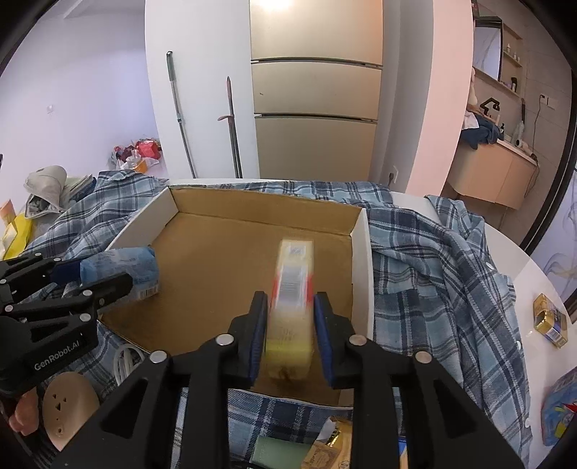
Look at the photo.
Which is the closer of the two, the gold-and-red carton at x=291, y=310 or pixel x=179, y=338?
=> the gold-and-red carton at x=291, y=310
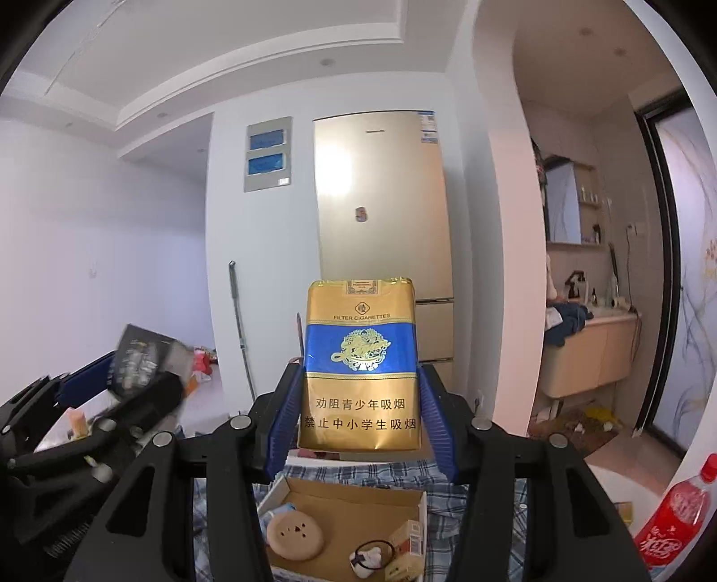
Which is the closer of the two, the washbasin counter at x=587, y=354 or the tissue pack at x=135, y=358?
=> the tissue pack
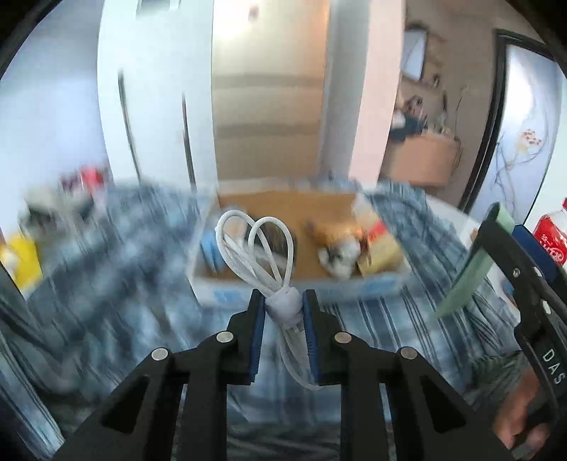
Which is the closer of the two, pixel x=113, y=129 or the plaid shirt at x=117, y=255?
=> the plaid shirt at x=117, y=255
